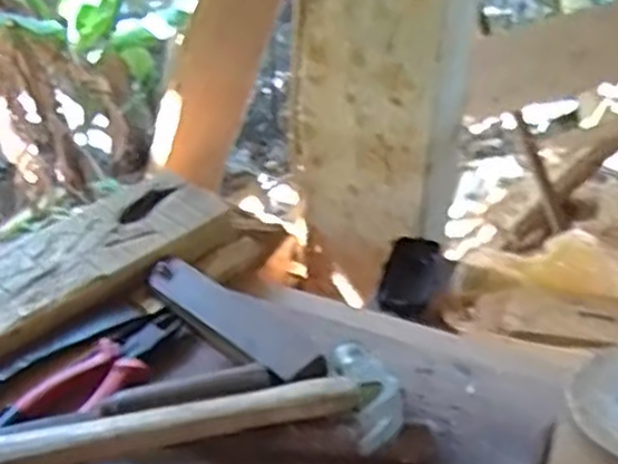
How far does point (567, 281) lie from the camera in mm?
765

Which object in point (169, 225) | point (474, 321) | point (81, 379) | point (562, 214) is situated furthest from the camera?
point (562, 214)

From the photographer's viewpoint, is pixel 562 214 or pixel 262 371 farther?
pixel 562 214

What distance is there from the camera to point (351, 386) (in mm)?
533

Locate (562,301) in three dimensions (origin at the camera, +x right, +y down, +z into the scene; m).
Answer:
(0.232, 0.065, 0.757)

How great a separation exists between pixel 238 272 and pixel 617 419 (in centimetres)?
36.8

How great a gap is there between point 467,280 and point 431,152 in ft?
0.445

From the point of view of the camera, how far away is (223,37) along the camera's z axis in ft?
3.139

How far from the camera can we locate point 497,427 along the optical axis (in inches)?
21.94

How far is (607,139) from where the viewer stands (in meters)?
2.335

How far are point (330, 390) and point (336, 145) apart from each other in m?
0.392

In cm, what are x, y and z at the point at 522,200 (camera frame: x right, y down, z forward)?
(63.7, -9.3, 247.1)

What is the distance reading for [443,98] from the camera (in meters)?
0.791

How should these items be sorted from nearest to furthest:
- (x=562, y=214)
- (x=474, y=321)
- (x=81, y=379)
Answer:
(x=81, y=379)
(x=474, y=321)
(x=562, y=214)

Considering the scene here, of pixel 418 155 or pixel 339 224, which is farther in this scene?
pixel 339 224

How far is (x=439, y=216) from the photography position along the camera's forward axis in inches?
36.79

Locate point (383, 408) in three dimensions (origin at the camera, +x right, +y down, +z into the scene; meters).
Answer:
(0.047, 0.113, 0.503)

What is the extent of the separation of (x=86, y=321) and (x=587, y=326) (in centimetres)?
44.0

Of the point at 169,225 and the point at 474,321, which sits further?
the point at 474,321

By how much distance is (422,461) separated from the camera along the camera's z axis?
521 millimetres

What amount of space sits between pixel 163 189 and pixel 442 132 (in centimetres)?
28.8

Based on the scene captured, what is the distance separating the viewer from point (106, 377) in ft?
1.928

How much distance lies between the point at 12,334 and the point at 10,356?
1.9 centimetres
